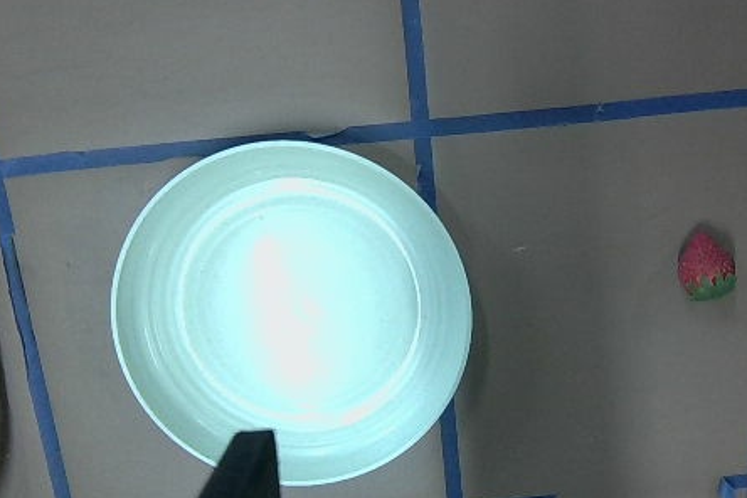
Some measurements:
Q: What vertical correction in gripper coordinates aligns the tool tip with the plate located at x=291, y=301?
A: 4.7 cm down.
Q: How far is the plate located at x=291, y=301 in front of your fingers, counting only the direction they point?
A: 28.9 cm.
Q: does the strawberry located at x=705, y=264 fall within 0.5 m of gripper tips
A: Yes.
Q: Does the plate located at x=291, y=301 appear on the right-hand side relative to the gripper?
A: No.
